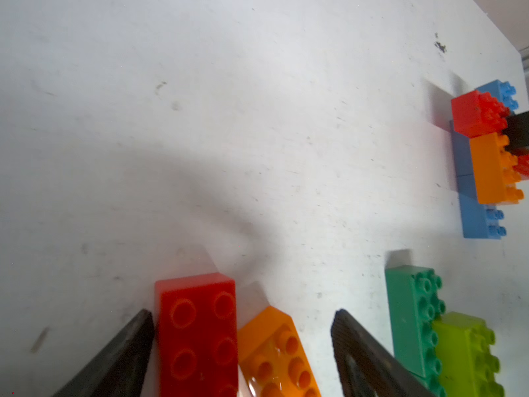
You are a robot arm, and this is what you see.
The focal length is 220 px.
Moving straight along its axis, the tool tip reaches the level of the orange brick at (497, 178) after 0.131 m.
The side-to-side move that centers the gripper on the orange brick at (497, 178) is 0.242 m right.
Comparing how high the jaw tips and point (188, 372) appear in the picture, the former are higher.
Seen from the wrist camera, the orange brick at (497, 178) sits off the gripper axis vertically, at 0.005 m up.
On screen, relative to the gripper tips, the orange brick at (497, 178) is higher.
